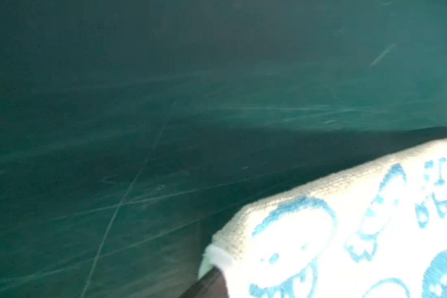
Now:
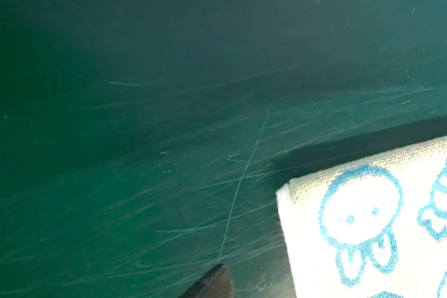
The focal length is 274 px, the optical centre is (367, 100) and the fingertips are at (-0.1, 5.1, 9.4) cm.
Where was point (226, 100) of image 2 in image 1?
[105, 107]
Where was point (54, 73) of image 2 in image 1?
out of view
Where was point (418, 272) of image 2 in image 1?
out of view
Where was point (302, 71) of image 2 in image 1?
[213, 80]
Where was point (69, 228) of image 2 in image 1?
out of view
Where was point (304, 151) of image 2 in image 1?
[209, 171]
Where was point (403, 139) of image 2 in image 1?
[327, 160]
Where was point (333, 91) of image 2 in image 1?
[249, 105]
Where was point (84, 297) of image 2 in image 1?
out of view
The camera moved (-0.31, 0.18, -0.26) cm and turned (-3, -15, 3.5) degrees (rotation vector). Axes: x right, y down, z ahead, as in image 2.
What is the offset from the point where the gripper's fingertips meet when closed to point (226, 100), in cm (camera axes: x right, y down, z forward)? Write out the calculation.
Match in image 1: (105, 107)
Lens distortion: small
Without the rotation = (105, 107) rotated by (3, 15, -3.5) degrees = (217, 104)
Disparity in x = 217 - 226 = -9 px, too small to triangulate
Depth ≈ 14.3 cm
Right of the camera = (x - centre x) × depth / focal length = (226 - 367) × 14.3 / 274 = -7.4 cm
Down from the camera = (y - centre y) × depth / focal length = (100 - 100) × 14.3 / 274 = 0.0 cm
From the fingertips = (right, down, depth) - fingertips = (-7.4, 0.0, 14.3) - (-0.1, 5.1, 9.4) = (-7.3, -5.1, 4.9) cm
Would the fingertips close on that exact spot? no
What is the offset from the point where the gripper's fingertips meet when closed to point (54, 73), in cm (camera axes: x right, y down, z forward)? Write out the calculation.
Match in image 1: out of view, so can't triangulate
Depth ≈ 12.3 cm
Right of the camera = (x - centre x) × depth / focal length = (54 - 367) × 12.3 / 274 = -14.1 cm
Down from the camera = (y - centre y) × depth / focal length = (73 - 100) × 12.3 / 274 = -1.2 cm
From the fingertips = (right, down, depth) - fingertips = (-14.1, -1.2, 12.3) - (-0.1, 5.1, 9.4) = (-14.0, -6.3, 2.9) cm
Would the fingertips close on that exact spot? no
